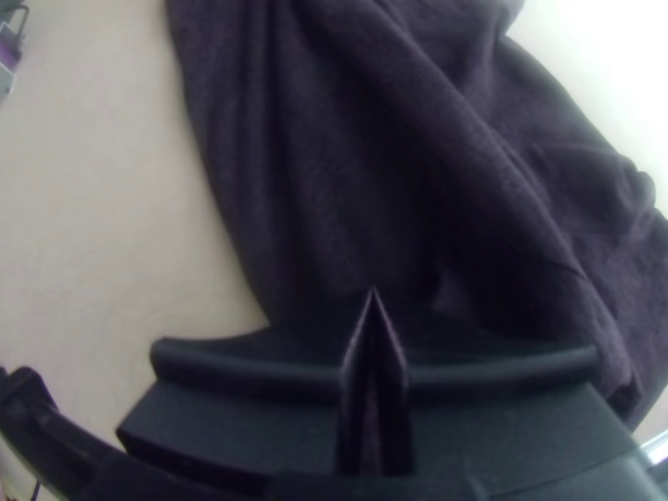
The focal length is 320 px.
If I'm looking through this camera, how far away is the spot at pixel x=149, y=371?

approx. 14.7 centimeters

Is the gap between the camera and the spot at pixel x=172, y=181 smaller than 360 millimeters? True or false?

true

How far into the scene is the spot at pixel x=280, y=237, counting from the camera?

approx. 13.5 centimeters

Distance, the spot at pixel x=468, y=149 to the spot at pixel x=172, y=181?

approx. 14.5 centimeters

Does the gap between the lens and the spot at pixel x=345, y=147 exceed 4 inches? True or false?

true

